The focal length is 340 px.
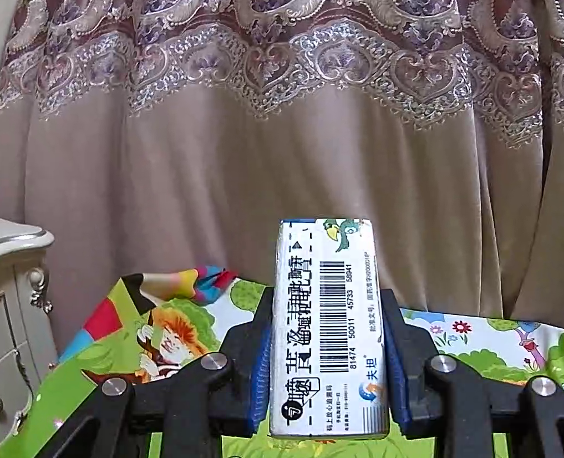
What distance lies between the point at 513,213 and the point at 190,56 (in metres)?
0.745

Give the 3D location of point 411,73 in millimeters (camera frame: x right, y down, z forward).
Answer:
(227, -280, 538)

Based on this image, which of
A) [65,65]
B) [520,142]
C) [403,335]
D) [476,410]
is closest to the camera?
[476,410]

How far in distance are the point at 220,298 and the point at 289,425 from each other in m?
0.691

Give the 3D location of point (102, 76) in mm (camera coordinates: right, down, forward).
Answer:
(-426, -338, 656)

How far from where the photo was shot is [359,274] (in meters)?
0.107

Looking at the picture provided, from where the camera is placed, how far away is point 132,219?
678 millimetres

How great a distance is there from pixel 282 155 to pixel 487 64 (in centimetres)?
46.0

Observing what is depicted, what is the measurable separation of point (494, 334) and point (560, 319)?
0.582 feet

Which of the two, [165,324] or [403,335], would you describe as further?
[165,324]

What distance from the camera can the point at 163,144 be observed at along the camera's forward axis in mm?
656

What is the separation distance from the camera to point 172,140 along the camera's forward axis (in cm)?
66.5

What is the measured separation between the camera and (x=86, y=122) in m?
0.655

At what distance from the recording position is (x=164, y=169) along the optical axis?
67.6cm

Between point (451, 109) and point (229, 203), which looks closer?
point (451, 109)

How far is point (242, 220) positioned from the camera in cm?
74.0

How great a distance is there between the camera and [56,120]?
1.995 ft

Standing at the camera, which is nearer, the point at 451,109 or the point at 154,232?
the point at 451,109

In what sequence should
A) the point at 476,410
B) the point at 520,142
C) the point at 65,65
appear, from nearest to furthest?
the point at 476,410 < the point at 520,142 < the point at 65,65

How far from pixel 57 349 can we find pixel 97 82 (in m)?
0.610

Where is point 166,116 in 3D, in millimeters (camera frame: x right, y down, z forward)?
(-241, -222, 643)

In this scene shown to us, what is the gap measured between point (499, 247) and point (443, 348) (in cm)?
24.2

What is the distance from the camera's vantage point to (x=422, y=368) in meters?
0.078
